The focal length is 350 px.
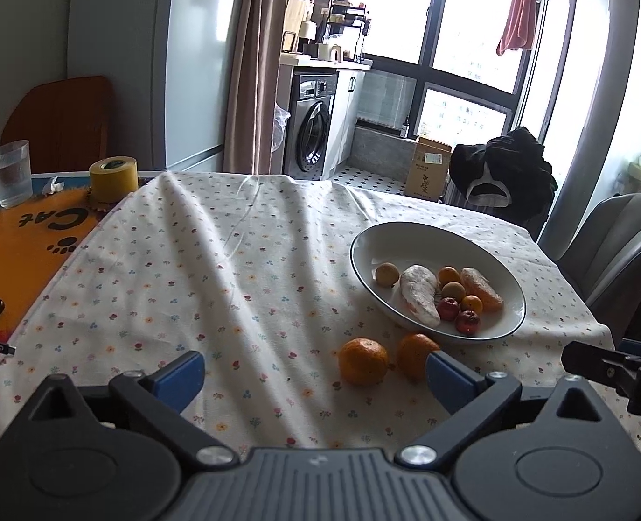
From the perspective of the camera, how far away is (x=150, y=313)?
0.294 meters

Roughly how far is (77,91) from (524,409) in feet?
4.117

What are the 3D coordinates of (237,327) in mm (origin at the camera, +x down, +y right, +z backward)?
(57, -72, -291)

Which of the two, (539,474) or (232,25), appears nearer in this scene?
(539,474)

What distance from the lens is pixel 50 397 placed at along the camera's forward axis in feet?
0.219

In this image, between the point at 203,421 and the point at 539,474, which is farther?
the point at 203,421

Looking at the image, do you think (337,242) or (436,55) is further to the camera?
(436,55)

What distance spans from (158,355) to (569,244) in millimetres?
1488

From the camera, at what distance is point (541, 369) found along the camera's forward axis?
311 millimetres

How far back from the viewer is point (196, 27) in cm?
83.3

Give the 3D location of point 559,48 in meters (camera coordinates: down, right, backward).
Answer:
(-1.252, 1.395, -1.373)

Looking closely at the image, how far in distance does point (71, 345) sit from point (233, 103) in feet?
3.699

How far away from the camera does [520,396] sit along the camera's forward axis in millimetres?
81

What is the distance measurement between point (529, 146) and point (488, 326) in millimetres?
1133

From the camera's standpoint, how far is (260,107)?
1249mm

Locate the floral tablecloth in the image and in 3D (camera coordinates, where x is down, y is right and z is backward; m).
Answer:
(209, 282), at (0.022, -0.111, -0.334)

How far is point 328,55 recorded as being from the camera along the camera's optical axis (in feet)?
6.008

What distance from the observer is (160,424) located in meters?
0.066
